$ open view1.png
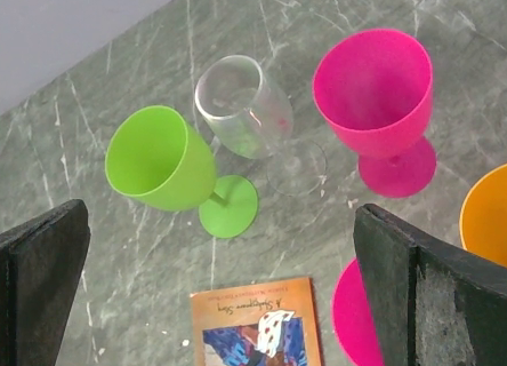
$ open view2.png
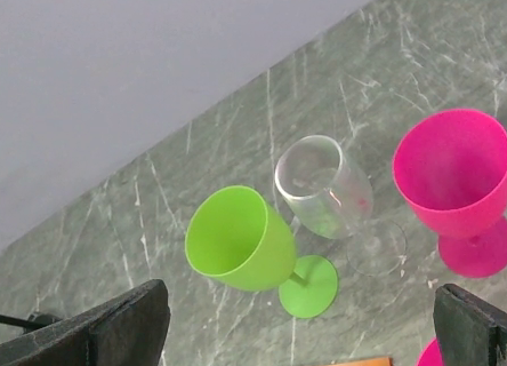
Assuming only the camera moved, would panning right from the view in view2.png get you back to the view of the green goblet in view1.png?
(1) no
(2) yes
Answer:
2
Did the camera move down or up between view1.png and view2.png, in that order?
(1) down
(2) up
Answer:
2
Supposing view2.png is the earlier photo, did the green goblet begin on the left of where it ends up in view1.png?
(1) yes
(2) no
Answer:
2
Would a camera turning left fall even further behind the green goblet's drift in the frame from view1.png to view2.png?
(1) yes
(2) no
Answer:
1
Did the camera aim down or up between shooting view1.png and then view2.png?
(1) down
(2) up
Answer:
2
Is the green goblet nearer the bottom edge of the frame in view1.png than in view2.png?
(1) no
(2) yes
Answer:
1
